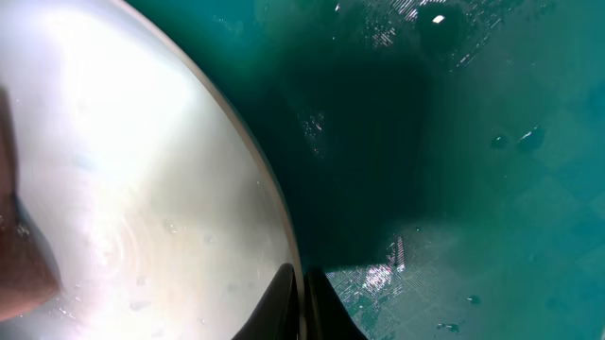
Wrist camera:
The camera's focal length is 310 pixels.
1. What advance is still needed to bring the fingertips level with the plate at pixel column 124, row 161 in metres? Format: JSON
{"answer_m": 0.021}
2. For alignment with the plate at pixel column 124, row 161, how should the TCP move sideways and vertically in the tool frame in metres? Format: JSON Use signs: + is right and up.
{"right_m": -0.058, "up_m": 0.031}
